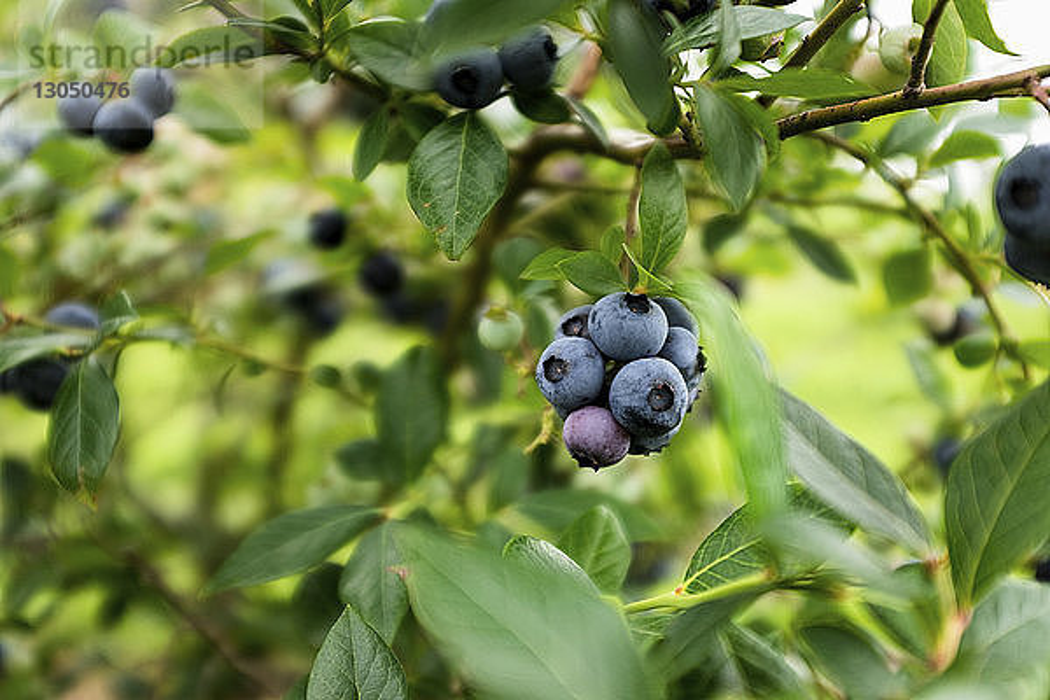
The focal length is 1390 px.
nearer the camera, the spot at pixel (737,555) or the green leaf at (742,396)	the green leaf at (742,396)
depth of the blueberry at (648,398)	0.251 m
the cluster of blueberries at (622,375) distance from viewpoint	0.255 m
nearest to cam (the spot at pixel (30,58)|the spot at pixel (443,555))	the spot at pixel (443,555)
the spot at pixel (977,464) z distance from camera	0.235 m
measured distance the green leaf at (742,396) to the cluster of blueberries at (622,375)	0.049 m
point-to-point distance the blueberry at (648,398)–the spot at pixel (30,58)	0.220 m
